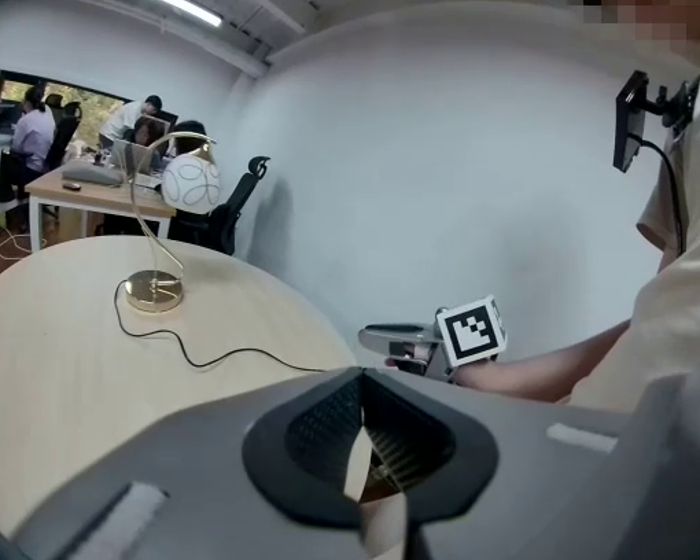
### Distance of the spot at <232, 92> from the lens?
231 cm

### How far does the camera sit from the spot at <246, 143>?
199 cm

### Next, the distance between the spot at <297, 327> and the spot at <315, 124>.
149 cm

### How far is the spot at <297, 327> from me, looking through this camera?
62 cm

